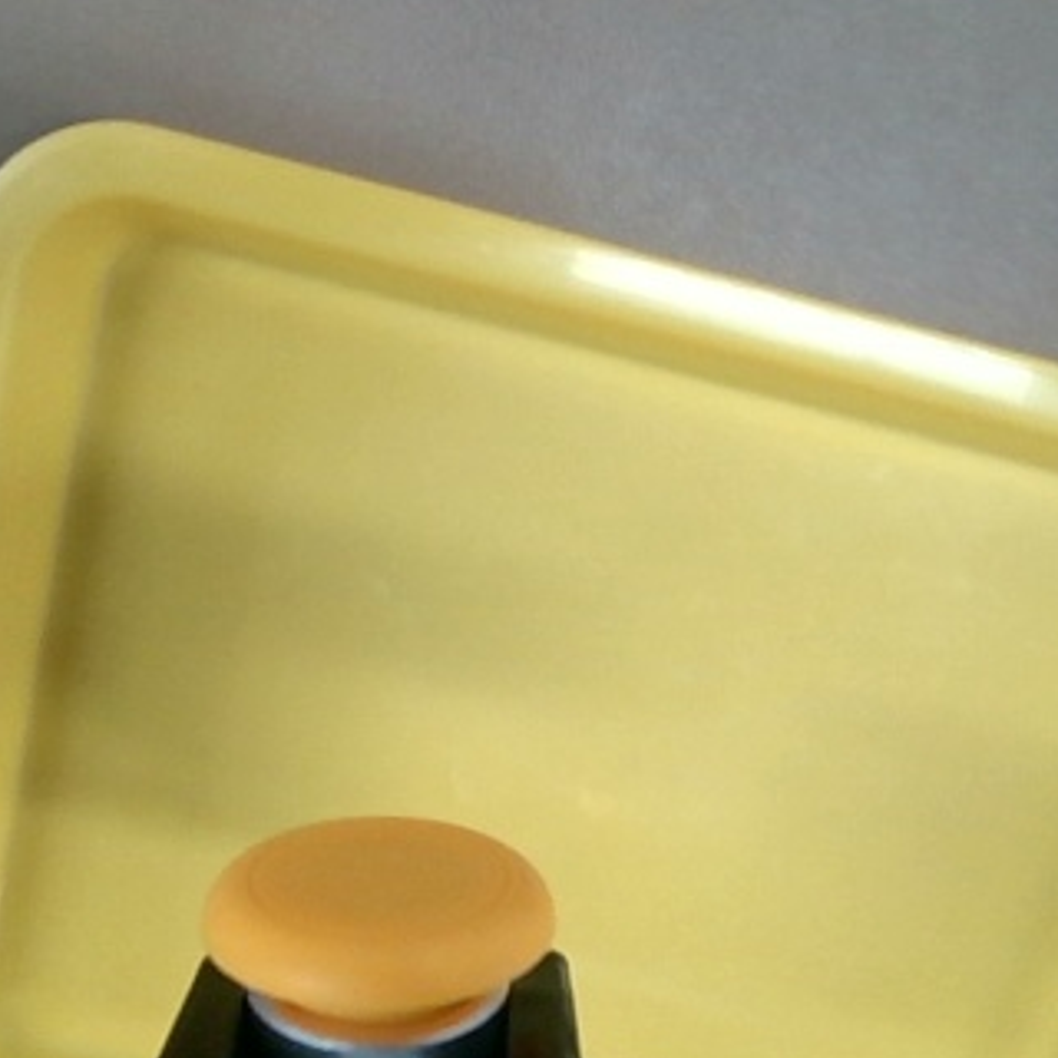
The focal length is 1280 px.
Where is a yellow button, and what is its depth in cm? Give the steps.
Position in the image: (375, 924)
Endpoints: (206, 929), (550, 929)
Apparent span = 550 - 206 = 344 px
True span ~ 3.9 cm
Distance from the camera = focal length * true span / apparent span = 1280 * 3.9 / 344 = 14.5 cm
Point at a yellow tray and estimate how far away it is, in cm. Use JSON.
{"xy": [934, 702], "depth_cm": 31.0}
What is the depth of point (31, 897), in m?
0.33
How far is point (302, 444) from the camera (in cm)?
29.5
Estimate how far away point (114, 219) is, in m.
0.27
